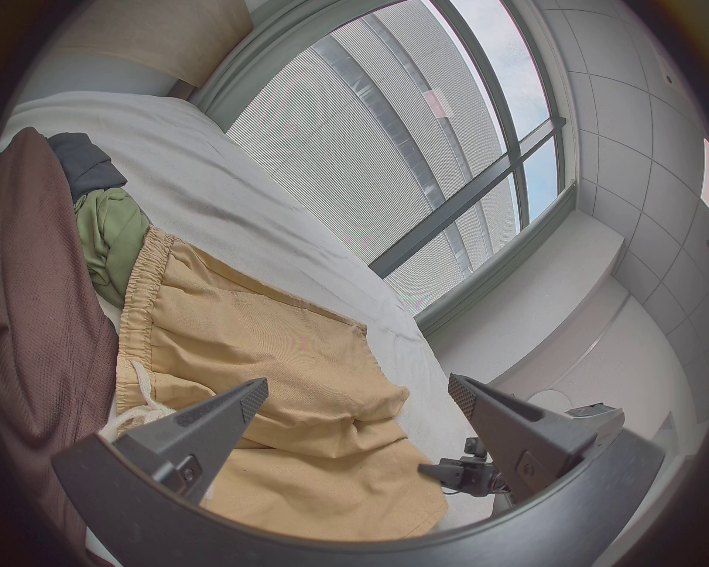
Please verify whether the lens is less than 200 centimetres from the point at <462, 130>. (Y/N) Y
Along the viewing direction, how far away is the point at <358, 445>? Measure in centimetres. 17.9 centimetres
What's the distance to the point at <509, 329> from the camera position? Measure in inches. 62.3 inches
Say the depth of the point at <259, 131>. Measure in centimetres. 79.2 centimetres
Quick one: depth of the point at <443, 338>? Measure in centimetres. 197.5 centimetres
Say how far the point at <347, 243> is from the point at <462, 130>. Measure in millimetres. 1214 millimetres
